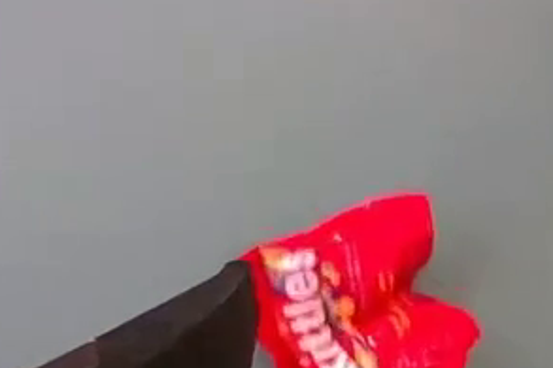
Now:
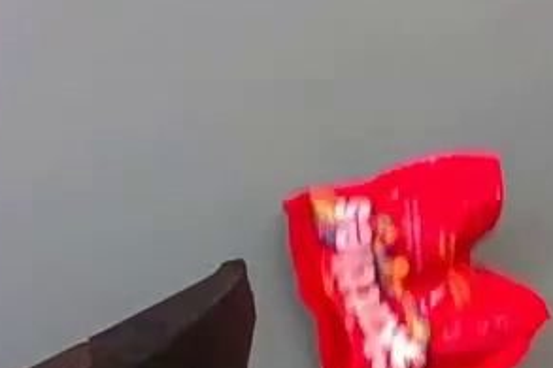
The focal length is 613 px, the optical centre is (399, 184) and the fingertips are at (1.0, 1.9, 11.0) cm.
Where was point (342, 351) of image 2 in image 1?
out of view
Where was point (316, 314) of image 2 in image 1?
[275, 356]
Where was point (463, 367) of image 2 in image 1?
out of view
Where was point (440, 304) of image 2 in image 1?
[384, 336]
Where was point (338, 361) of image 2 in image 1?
out of view
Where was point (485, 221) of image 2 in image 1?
[420, 255]
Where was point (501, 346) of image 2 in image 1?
[440, 367]
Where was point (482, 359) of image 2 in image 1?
out of view
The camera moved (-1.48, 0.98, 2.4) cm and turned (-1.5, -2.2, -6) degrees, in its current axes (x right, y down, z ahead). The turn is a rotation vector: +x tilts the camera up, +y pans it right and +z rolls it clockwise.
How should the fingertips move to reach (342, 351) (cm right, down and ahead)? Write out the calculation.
In image 1: out of view, so can't triangulate
Depth: about 15.4 cm
Right of the camera = (x - centre x) * depth / focal length = (342 - 399) * 15.4 / 613 = -1.4 cm
Down from the camera = (y - centre y) * depth / focal length = (351 - 184) * 15.4 / 613 = 4.2 cm
Offset = (right, down, depth) - fingertips = (-1.4, 4.2, 15.4) - (1.0, 1.9, 11.0) = (-2.4, 2.3, 4.4) cm
Would the fingertips close on that exact spot? no
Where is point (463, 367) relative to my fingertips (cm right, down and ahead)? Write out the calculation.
In image 1: out of view, so can't triangulate
Depth: about 15.5 cm
Right of the camera = (x - centre x) * depth / focal length = (463 - 399) * 15.5 / 613 = 1.6 cm
Down from the camera = (y - centre y) * depth / focal length = (367 - 184) * 15.5 / 613 = 4.6 cm
Offset = (right, down, depth) - fingertips = (1.6, 4.6, 15.5) - (1.0, 1.9, 11.0) = (0.6, 2.7, 4.5) cm
Would the fingertips close on that exact spot? no
